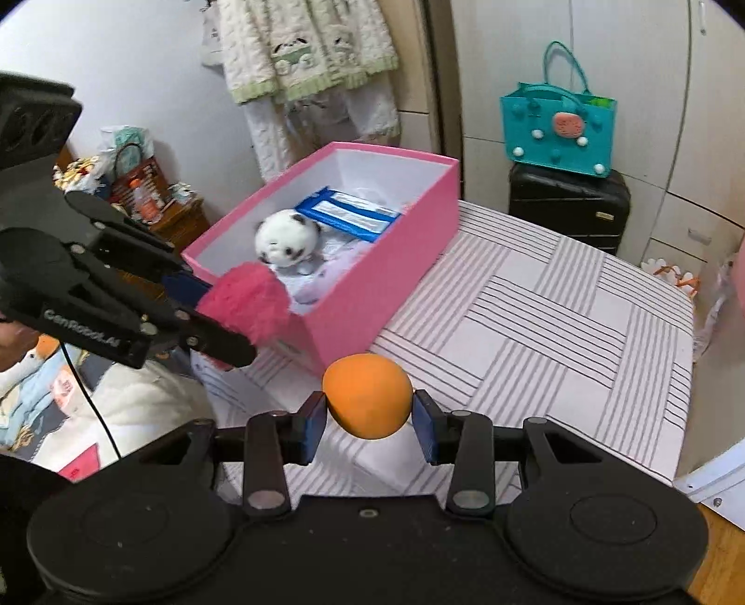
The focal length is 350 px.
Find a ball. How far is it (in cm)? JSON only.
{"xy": [368, 391], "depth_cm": 13.7}
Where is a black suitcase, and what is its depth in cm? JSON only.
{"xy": [588, 209], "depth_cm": 75.1}
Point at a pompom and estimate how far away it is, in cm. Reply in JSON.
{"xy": [247, 301], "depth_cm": 16.9}
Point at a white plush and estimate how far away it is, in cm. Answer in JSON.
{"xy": [288, 236], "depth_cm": 40.2}
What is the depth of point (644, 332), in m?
0.315
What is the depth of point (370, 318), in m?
0.348
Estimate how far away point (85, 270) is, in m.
0.116
